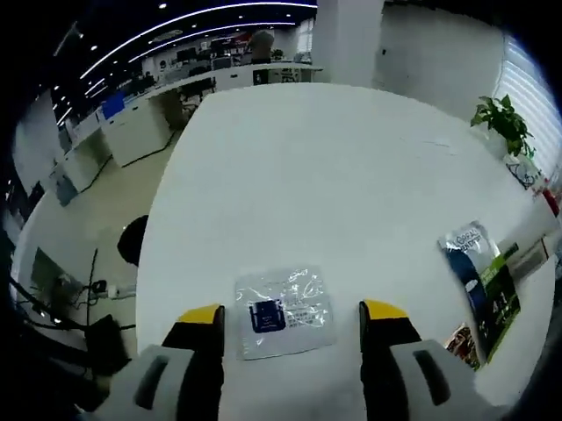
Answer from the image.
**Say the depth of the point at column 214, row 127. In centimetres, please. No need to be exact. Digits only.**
31

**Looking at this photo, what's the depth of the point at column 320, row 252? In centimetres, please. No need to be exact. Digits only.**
15

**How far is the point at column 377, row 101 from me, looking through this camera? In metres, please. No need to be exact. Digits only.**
0.49

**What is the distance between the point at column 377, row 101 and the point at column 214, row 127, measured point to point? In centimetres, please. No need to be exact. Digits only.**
54

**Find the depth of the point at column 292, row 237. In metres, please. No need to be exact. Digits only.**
0.16

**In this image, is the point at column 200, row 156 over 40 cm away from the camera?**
No.

